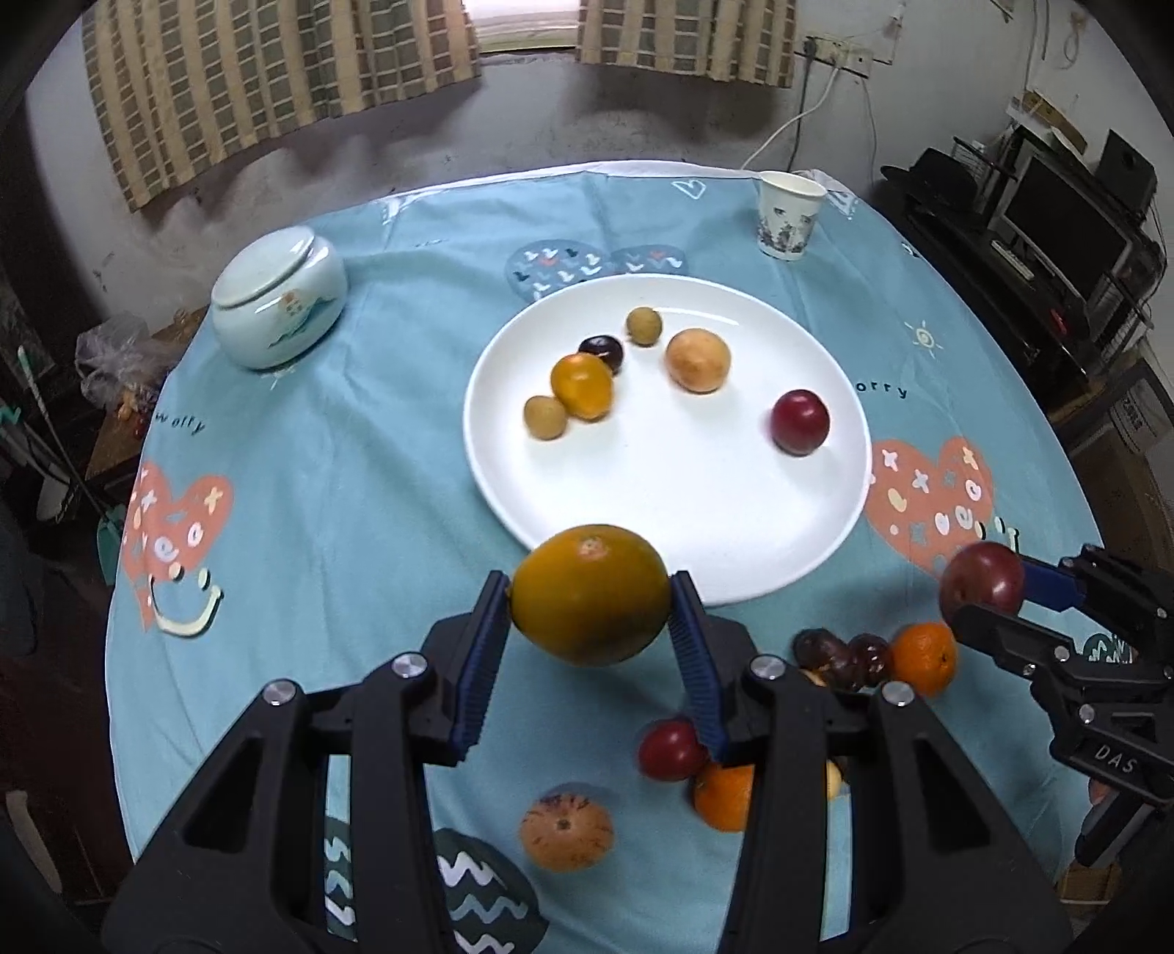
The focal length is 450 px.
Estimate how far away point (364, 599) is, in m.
0.226
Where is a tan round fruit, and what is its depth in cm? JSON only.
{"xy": [695, 356], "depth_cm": 28.1}
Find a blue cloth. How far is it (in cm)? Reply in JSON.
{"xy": [356, 534], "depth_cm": 24.6}
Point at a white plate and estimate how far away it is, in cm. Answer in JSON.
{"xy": [690, 472], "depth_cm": 26.8}
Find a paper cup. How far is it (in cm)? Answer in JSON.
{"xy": [789, 200], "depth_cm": 34.5}
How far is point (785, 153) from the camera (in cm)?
85.5
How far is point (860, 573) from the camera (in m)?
0.235
